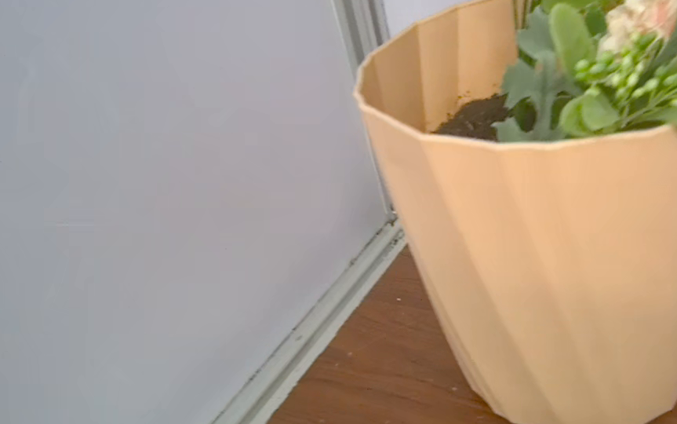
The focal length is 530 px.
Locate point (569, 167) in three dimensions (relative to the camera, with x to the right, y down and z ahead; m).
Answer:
(0.073, -0.013, 0.160)

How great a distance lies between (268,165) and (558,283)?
0.956 ft

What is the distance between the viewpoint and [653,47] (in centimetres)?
17.0

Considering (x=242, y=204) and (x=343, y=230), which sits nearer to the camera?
(x=242, y=204)

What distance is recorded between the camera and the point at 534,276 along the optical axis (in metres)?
0.192

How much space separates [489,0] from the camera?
1.004ft

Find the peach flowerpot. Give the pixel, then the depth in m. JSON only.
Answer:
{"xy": [580, 270], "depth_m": 0.183}

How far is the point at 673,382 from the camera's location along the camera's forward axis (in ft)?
0.766

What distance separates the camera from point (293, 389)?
0.366 meters

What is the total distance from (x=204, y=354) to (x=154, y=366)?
0.038 m

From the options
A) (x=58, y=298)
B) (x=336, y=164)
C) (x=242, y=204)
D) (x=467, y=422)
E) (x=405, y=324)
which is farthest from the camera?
(x=336, y=164)

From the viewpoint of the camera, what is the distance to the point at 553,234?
0.177 m

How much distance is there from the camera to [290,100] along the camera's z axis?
45.6cm

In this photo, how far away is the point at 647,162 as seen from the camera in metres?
0.154

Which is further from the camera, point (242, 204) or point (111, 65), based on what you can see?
point (242, 204)

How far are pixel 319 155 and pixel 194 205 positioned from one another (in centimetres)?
12.8

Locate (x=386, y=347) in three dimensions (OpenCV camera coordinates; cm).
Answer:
(3.5, 9.3, 37.3)

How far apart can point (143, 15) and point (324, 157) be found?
174 mm
